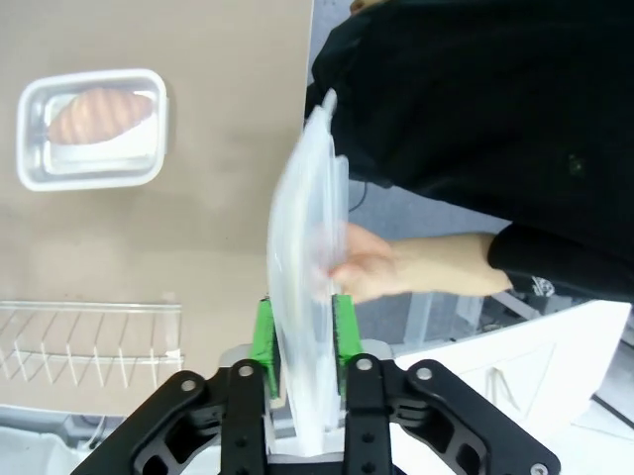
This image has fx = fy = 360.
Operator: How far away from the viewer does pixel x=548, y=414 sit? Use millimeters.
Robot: 961 millimeters
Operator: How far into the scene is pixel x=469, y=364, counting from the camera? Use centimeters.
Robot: 71.8 centimeters
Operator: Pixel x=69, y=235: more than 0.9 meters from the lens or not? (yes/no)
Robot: no
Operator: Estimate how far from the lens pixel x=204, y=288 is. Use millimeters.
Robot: 474 millimeters
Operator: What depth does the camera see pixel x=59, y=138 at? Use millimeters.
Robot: 343 millimeters
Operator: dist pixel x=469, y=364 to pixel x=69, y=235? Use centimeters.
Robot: 78.8 centimeters
